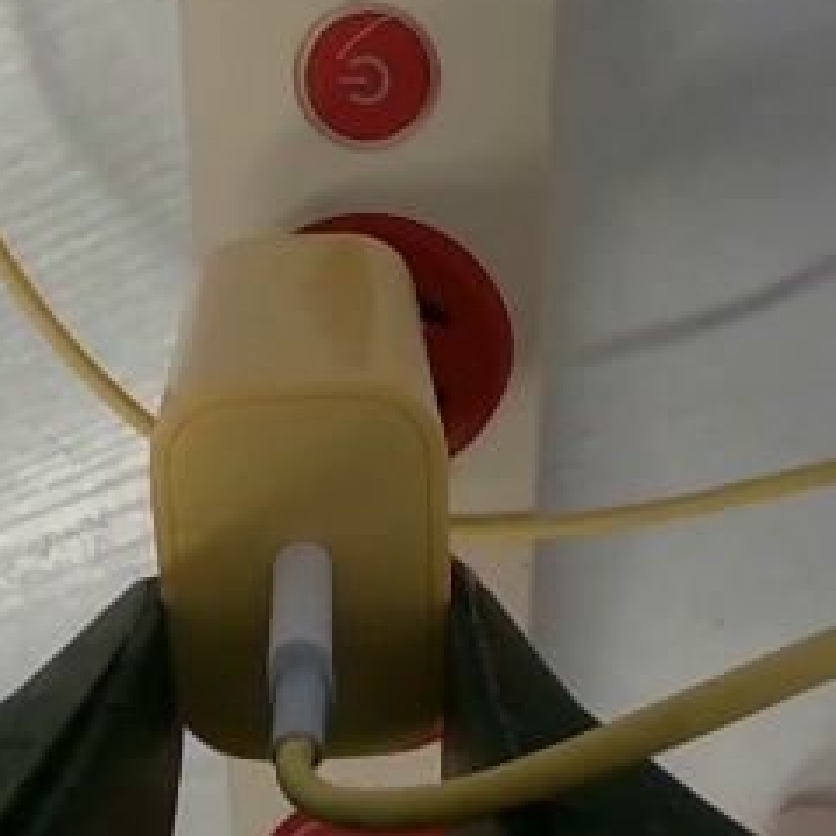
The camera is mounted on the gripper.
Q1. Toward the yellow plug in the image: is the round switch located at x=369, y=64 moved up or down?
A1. down

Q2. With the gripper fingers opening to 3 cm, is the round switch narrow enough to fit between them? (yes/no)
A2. yes

